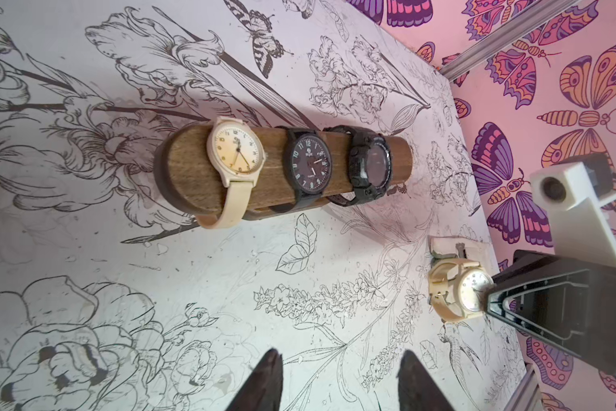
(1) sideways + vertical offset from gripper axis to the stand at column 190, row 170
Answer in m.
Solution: left: 0.082 m / up: 0.040 m
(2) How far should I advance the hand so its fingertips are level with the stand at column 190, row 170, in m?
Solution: about 0.078 m
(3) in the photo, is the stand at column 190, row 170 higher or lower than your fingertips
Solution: higher
